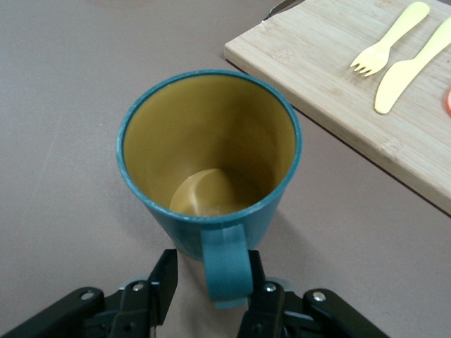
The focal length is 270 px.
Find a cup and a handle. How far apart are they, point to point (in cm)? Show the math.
Cup: at (208, 155), depth ≈ 19.4 cm
Handle: at (211, 275), depth ≈ 10.4 cm
Offset in the image plane ≈ 5.2 cm
Depth offset = 19.4 - 10.4 = 9.0 cm
Distance = √(offset in the image plane² + depth offset²) = √(5.2² + 9.0²) = 10.4 cm
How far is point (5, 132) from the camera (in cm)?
24.7
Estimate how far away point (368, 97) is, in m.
0.24
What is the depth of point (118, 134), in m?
0.12
